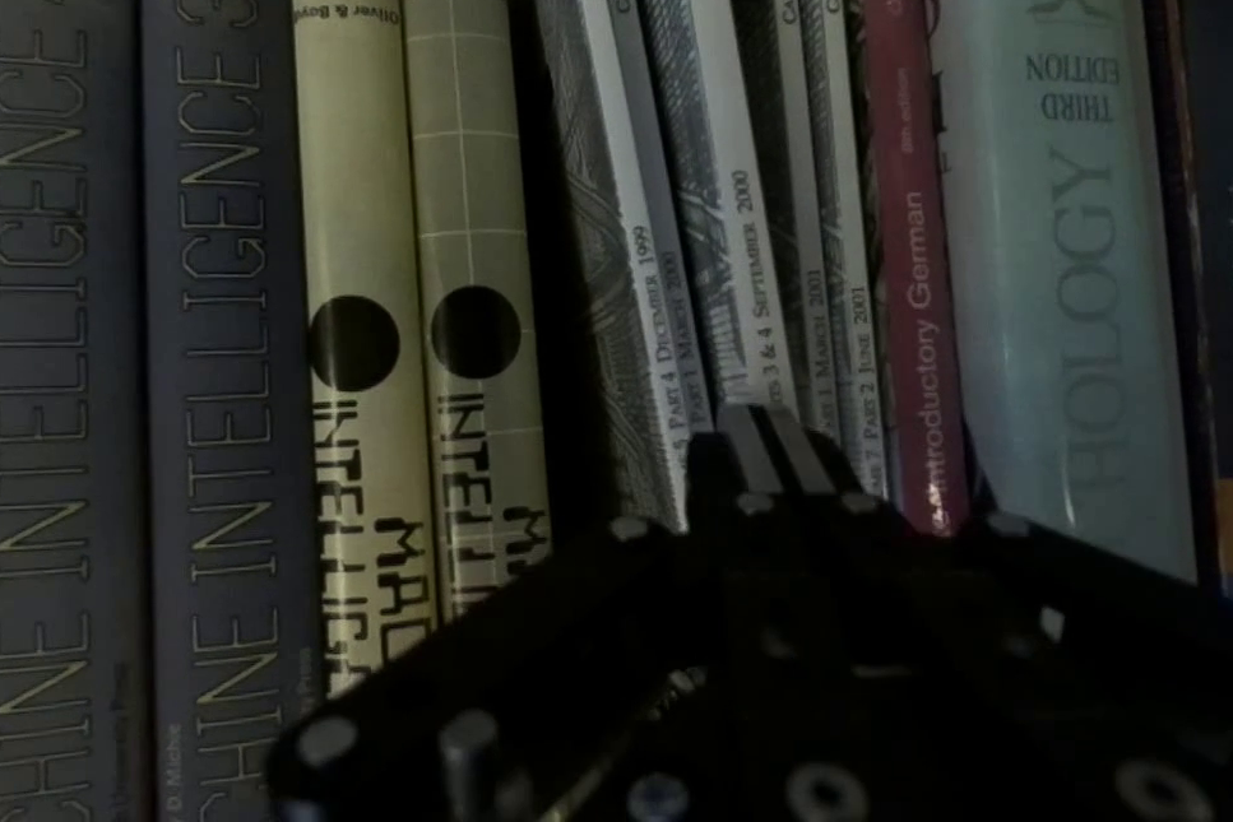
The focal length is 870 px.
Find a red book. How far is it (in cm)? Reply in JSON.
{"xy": [908, 186], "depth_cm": 19.0}
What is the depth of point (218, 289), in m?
0.20
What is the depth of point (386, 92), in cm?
21.8
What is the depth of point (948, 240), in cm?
19.3
